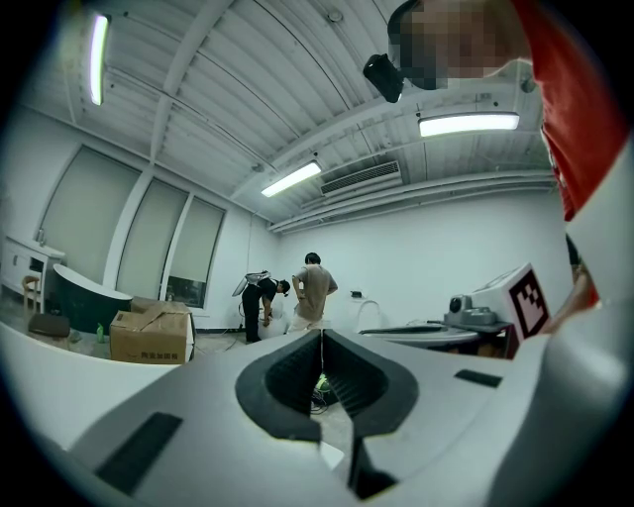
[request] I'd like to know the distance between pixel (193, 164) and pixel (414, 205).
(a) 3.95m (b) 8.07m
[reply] a
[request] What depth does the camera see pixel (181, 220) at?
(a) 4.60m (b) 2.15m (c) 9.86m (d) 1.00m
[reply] b
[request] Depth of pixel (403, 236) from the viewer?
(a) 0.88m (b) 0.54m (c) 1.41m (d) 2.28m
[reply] d
